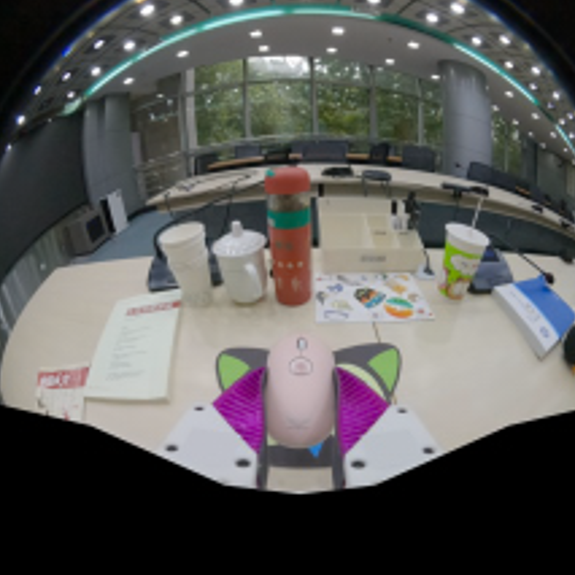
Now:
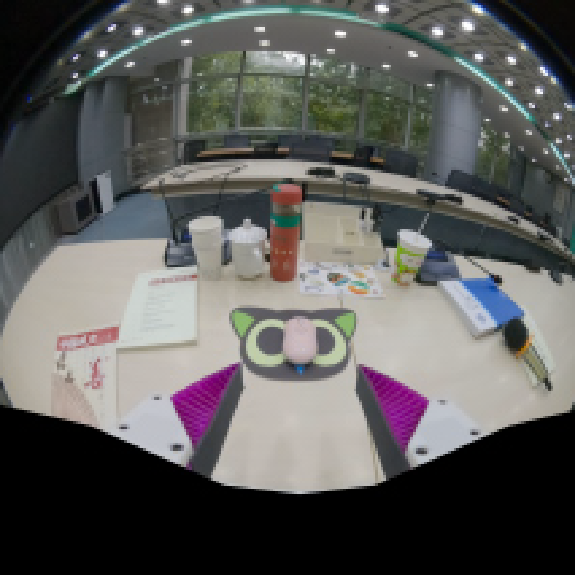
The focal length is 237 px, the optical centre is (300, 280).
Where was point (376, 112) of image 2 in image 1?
[386, 112]
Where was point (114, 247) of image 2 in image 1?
[103, 268]
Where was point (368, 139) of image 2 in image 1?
[382, 139]
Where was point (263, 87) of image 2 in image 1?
[270, 96]
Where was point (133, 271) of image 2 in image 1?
[115, 297]
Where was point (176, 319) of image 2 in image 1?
[147, 365]
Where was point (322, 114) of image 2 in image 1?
[333, 120]
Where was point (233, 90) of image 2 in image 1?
[241, 101]
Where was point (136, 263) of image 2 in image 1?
[119, 287]
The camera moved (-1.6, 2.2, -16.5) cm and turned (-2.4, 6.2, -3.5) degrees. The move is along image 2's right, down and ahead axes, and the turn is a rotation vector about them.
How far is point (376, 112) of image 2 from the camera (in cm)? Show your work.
Same point in image 1: (386, 112)
Lens distortion: too large to triangulate
Depth by eye: about 413.0 cm
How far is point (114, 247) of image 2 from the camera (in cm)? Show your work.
Same point in image 1: (103, 268)
Lens distortion: too large to triangulate
Depth by eye: about 65.5 cm
